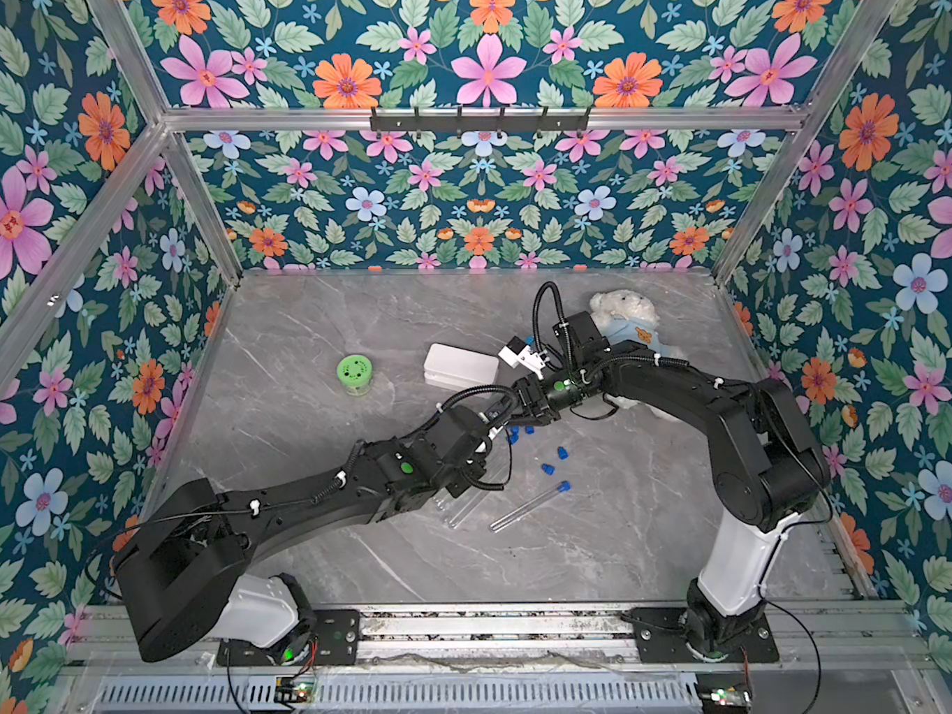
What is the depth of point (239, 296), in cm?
120.6
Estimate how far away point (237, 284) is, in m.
1.24
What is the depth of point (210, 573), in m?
0.41
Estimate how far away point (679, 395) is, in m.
0.59
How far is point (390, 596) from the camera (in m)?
0.79
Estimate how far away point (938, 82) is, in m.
0.72
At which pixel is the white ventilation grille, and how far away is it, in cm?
(513, 692), 71.4 cm
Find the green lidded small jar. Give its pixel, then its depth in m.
(354, 372), 0.993 m
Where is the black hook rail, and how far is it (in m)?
(459, 121), 0.938 m
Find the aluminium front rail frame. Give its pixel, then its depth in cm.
(909, 643), 75.9 cm
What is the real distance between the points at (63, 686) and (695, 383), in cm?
94.9
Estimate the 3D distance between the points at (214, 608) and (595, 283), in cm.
101.3
